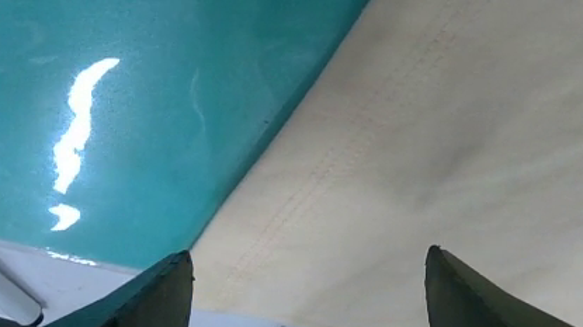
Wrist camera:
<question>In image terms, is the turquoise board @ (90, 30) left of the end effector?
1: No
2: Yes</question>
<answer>2</answer>
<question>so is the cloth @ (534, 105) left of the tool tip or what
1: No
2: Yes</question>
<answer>1</answer>
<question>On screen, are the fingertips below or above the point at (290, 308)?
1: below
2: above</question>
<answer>2</answer>
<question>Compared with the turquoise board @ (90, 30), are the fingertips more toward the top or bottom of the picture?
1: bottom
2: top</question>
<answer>1</answer>
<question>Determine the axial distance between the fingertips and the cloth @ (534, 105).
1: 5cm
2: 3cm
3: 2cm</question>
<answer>3</answer>
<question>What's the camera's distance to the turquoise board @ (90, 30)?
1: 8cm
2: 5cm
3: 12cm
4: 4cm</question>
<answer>3</answer>
